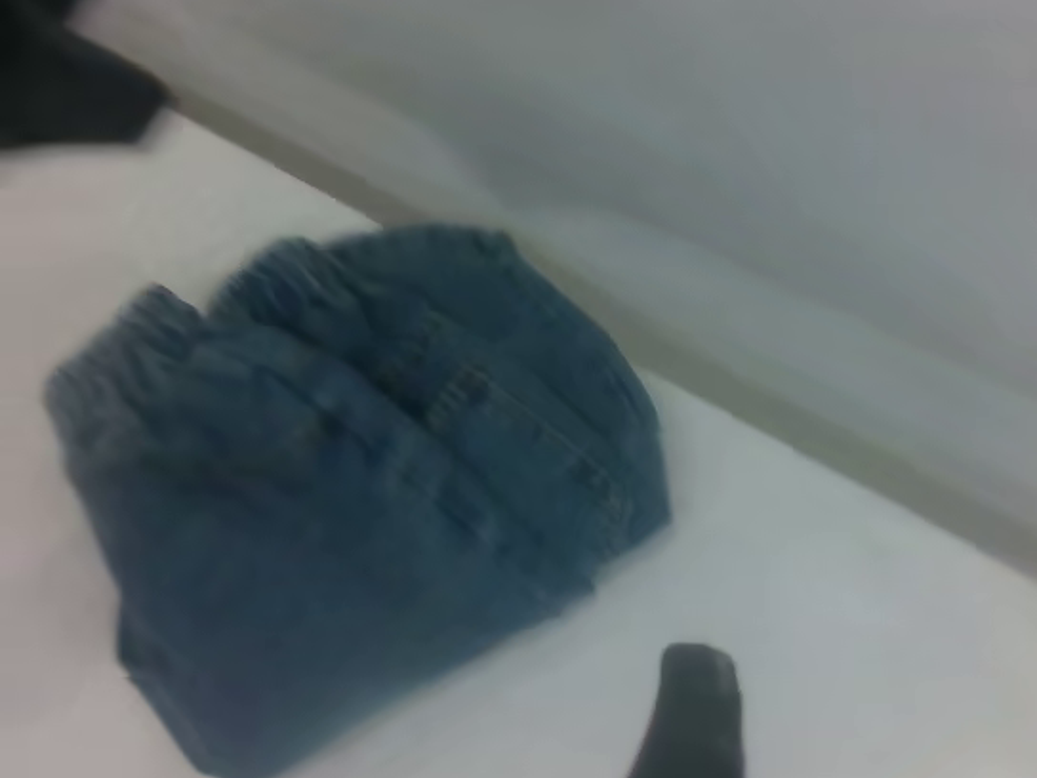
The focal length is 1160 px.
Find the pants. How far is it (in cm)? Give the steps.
Pixel: (363, 496)
Edges: (119, 585), (585, 318)
Size in the image = √((585 − 119)² + (585 − 318)²) = 537 px
Real size ≈ 28.7 cm
Distance = focal length × real size ÷ size in the image = 1160 × 28.7 ÷ 537 = 62.0 cm
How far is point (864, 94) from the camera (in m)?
0.472
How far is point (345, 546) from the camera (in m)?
0.611
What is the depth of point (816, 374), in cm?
65.7
